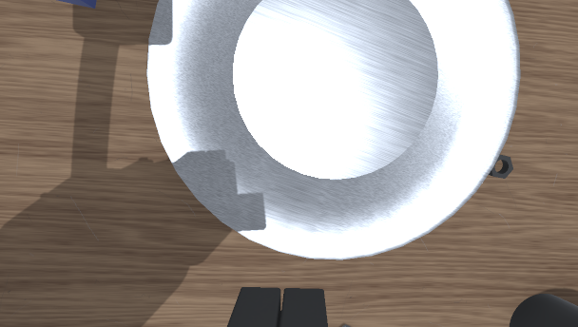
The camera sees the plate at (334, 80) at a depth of 36.5 cm.
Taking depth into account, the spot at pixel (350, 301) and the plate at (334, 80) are 15.8 cm apart.
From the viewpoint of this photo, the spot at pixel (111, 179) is 36.2 cm away.
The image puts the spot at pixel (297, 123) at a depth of 36.6 cm.
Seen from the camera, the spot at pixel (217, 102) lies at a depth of 35.4 cm.
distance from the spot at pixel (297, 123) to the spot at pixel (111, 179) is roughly 12.7 cm
